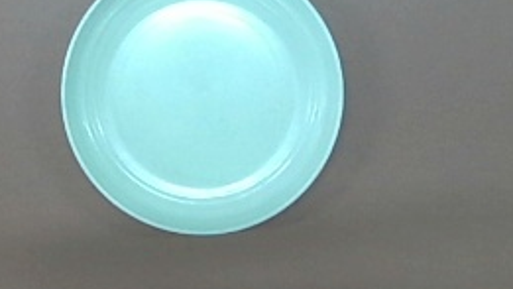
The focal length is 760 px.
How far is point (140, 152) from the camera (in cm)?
55.6
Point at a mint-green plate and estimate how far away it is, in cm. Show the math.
Position in the image: (203, 83)
Endpoints: (61, 93), (342, 93)
Size in pixels = 342 - 61 = 281 px
Actual size ≈ 19.7 cm
Distance from the camera = focal length * actual size / size in pixels = 760 * 19.7 / 281 = 53.3 cm
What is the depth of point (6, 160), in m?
0.571
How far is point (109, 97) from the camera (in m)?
0.554
